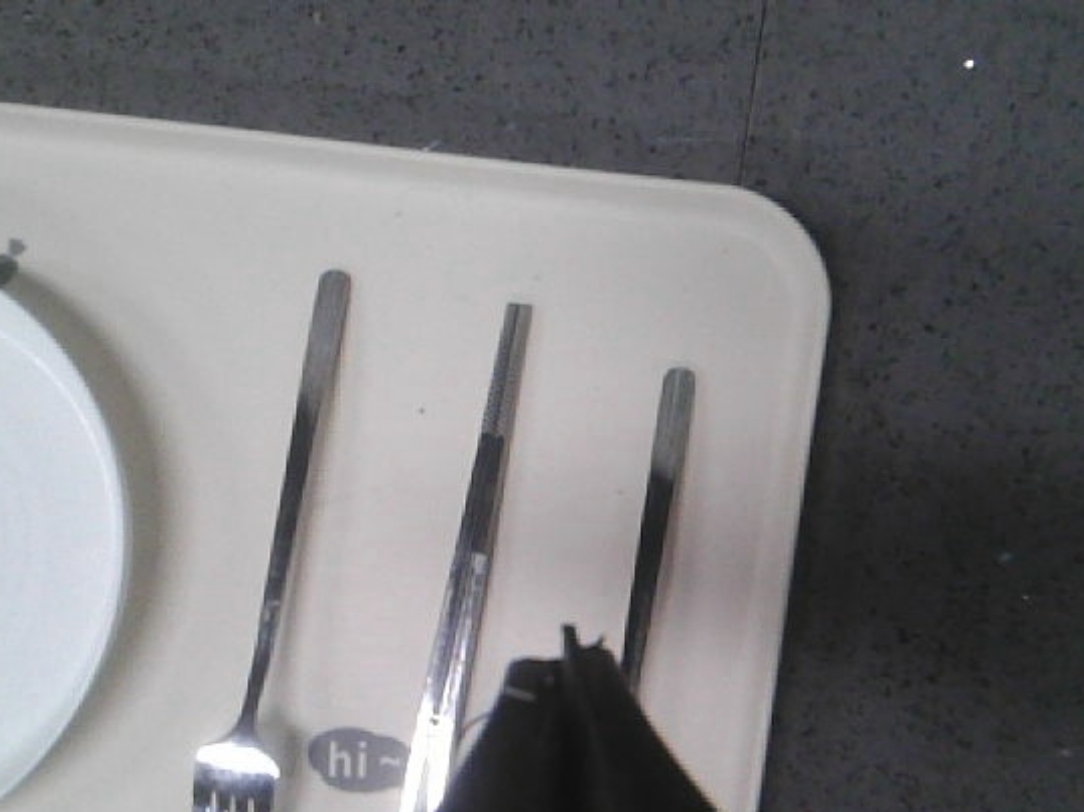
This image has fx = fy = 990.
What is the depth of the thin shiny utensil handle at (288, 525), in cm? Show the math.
Physical span ≈ 13.6 cm
Endpoints: (251, 721), (338, 270)
Span in the image = √((338 − 251)² + (721 − 270)²) = 459 px
Distance from the camera = focal length × physical span ÷ span in the image = 990 × 13.6 ÷ 459 = 29.3 cm
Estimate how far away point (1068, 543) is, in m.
0.280
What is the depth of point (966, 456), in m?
0.284
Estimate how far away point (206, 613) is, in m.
0.299
